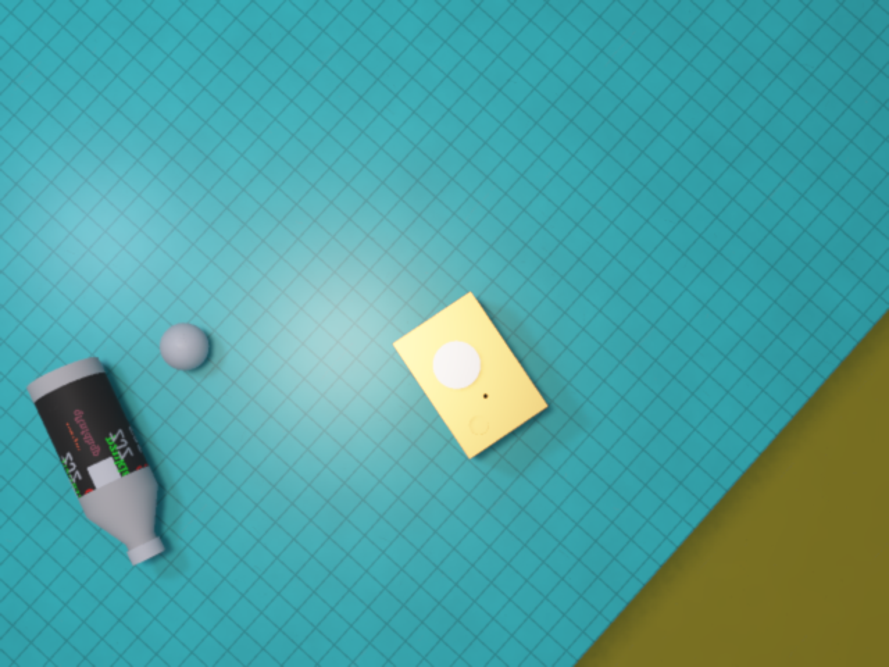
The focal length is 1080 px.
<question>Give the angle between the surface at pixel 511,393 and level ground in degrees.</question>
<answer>0</answer>
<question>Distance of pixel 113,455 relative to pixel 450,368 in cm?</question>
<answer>29.8</answer>
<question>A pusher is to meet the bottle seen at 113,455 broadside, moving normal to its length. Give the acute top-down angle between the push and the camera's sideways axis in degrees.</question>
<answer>26</answer>
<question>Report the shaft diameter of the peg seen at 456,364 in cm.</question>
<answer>4.0</answer>
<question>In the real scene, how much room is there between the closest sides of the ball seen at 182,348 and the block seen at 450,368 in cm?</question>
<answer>16.7</answer>
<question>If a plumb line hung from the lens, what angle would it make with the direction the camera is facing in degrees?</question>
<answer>3</answer>
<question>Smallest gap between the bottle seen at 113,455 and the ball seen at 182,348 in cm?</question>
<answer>5.1</answer>
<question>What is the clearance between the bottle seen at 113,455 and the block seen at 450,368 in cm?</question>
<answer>24.1</answer>
